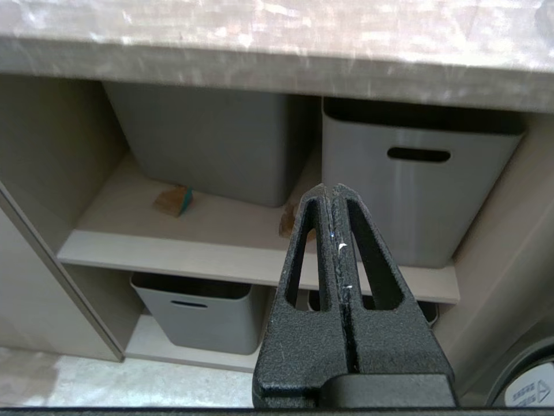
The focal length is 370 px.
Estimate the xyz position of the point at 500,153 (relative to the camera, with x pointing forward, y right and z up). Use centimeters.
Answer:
(44.7, 27.7, 6.8)

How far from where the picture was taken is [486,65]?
285 mm

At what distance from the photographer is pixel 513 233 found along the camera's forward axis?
0.46m

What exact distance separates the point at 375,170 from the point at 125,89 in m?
0.44

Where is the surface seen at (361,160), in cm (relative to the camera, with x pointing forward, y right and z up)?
(48.4, 11.0, 6.2)

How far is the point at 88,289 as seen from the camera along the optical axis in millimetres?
793

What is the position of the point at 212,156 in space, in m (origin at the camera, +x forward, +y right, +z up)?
(0.697, -0.119, 0.094)

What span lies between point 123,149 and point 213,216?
0.984 ft

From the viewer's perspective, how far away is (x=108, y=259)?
0.69 metres

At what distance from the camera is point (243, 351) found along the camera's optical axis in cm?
94.4

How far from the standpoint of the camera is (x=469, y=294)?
1.910 feet

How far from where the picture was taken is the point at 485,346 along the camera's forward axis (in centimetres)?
60.7

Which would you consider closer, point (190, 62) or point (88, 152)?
point (190, 62)

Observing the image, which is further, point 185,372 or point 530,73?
point 185,372

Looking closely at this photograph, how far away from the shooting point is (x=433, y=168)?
1.553 ft

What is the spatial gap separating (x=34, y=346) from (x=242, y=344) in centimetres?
55.7

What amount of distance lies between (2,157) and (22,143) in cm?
4.3

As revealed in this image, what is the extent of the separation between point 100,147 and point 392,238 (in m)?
0.61

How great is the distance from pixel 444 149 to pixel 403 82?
177 millimetres

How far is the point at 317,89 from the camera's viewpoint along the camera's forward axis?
32.1 centimetres

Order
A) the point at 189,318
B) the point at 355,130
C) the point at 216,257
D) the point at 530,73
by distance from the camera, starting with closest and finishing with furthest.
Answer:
the point at 530,73 → the point at 355,130 → the point at 216,257 → the point at 189,318

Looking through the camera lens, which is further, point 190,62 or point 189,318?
point 189,318

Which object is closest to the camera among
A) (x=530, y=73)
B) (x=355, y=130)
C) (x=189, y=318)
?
(x=530, y=73)
